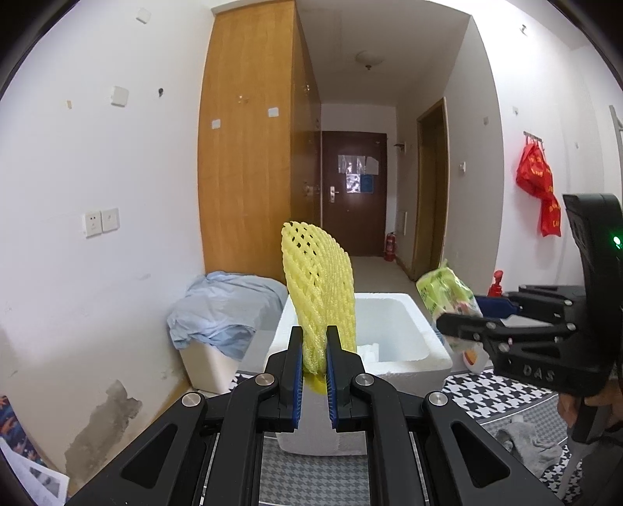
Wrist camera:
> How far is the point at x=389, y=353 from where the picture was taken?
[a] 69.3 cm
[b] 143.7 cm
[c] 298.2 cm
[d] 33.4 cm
d
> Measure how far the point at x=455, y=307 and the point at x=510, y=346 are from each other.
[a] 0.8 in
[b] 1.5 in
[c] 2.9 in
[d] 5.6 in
c
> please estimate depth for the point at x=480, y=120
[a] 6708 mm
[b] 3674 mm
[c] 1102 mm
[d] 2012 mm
c
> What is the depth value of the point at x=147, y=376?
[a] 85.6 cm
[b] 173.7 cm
a
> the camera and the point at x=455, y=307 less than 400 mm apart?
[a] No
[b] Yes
b
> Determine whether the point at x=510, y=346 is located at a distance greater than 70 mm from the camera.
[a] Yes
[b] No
a
